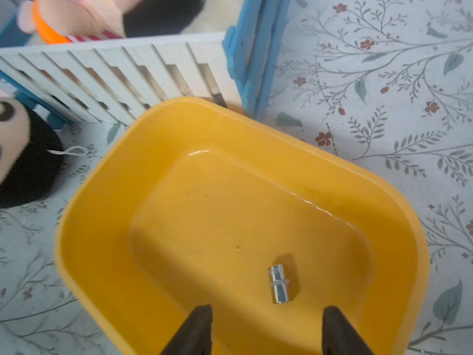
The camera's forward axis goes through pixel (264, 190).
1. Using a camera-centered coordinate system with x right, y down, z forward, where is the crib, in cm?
(-17.9, -10.3, 24.7)
